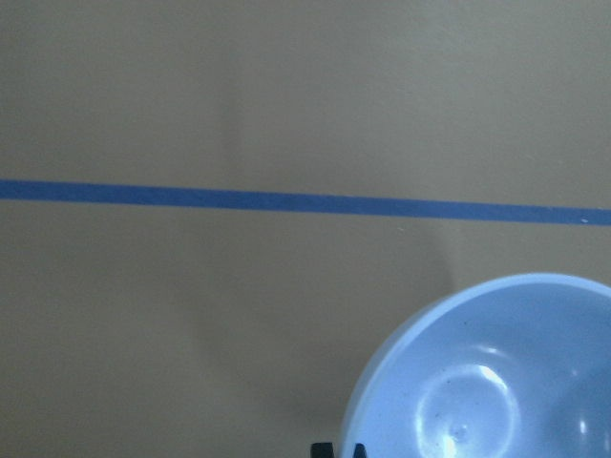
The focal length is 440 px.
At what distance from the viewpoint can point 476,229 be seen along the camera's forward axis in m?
0.251

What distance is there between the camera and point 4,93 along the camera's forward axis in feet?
0.714

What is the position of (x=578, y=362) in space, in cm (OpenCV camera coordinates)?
(11.6, 5.6, 18.8)

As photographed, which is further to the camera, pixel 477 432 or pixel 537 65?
pixel 537 65

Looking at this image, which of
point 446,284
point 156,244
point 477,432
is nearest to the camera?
point 477,432

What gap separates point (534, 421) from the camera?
19.9 centimetres

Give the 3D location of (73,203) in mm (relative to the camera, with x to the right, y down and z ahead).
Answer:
(-115, -14, 220)

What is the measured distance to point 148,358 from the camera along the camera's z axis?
0.224 meters

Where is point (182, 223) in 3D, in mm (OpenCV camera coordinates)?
(-63, -4, 227)

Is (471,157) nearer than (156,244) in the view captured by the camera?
No

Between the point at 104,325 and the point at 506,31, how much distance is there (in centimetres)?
27.4

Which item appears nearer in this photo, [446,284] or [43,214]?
[43,214]

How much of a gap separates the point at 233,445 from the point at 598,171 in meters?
0.260

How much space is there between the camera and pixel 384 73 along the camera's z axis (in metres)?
0.245

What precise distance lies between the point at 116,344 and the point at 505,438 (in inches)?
7.47

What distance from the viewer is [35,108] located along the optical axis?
219 mm

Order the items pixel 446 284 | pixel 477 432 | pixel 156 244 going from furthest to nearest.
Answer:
1. pixel 446 284
2. pixel 156 244
3. pixel 477 432

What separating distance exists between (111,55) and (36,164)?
66 mm

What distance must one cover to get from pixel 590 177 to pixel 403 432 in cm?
18.8

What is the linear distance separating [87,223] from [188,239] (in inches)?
1.97

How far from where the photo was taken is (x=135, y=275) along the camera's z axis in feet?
0.734

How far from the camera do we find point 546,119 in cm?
25.9

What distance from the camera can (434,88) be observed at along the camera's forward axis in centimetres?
24.9
